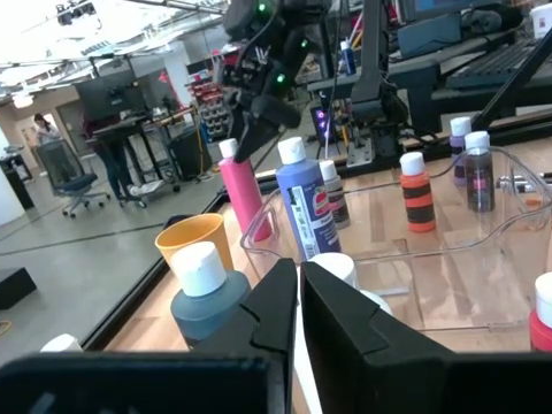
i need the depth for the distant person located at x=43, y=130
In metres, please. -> 4.22 m
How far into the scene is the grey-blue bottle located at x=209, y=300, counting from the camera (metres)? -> 0.22 m
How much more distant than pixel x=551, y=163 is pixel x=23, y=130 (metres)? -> 3.74 m
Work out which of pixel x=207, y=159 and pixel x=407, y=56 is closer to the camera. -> pixel x=407, y=56
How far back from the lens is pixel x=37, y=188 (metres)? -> 4.67 m
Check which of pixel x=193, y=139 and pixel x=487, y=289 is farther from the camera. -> pixel x=193, y=139
